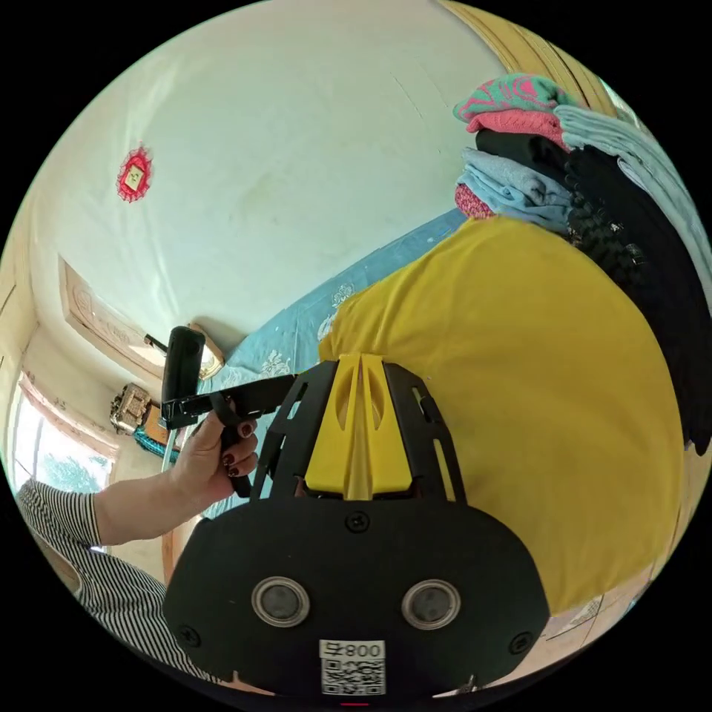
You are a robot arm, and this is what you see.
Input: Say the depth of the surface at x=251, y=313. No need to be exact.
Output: Approximately 47 in.
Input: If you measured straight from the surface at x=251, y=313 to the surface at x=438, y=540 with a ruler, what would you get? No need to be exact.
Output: roughly 55 in
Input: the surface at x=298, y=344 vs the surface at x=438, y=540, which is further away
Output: The surface at x=298, y=344 is the farther one.
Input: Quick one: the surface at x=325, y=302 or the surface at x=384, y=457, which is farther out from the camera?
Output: The surface at x=325, y=302 lies farther out.
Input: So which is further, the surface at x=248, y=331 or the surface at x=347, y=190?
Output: I'd go with the surface at x=248, y=331.
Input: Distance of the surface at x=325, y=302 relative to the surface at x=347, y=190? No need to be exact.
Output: Approximately 20 in.
